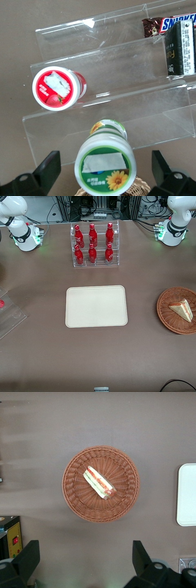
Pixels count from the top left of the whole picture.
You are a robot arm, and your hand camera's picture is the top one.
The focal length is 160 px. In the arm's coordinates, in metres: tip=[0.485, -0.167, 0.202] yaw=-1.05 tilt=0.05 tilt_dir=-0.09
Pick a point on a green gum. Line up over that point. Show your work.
Green gum: at (105, 165)
Spot straight below the gripper: (106, 152)
Offset right in the picture ≈ 0.000 m
Offset up in the picture ≈ -0.001 m
Picture right, in the arm's axes = (cos(yaw), sin(yaw)) = (cos(-1.05), sin(-1.05)) = (0.498, -0.867)
Picture up, in the arm's axes = (-sin(yaw), cos(yaw)) = (0.867, 0.498)
Move = offset right × picture right + offset up × picture up = 0.000 × (0.498, -0.867) + (-0.001) × (0.867, 0.498) = (-0.001, 0.000) m
Target = tip + move = (0.485, -0.167) + (-0.001, 0.000) = (0.484, -0.167) m
Distance to move = √((-0.001)² + 0.000²) = 0.001 m
Lined up before moving (within 0.02 m)? 0.001 < 0.02, so yes
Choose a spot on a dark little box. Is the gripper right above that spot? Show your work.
Dark little box: at (180, 47)
Spot straight below the gripper: (106, 152)
Offset right in the picture ≈ 0.102 m
Offset up in the picture ≈ 0.114 m
Picture right, in the arm's axes = (cos(yaw), sin(yaw)) = (cos(-1.05), sin(-1.05)) = (0.498, -0.867)
Picture up, in the arm's axes = (-sin(yaw), cos(yaw)) = (0.867, 0.498)
Move = offset right × picture right + offset up × picture up = 0.102 × (0.498, -0.867) + 0.114 × (0.867, 0.498) = (0.150, -0.032) m
Target = tip + move = (0.485, -0.167) + (0.150, -0.032) = (0.635, -0.199) m
Distance to move = √(0.150² + (-0.032)²) = 0.153 m
Lined up (within 0.02 m)? 0.153 ≥ 0.02, so no
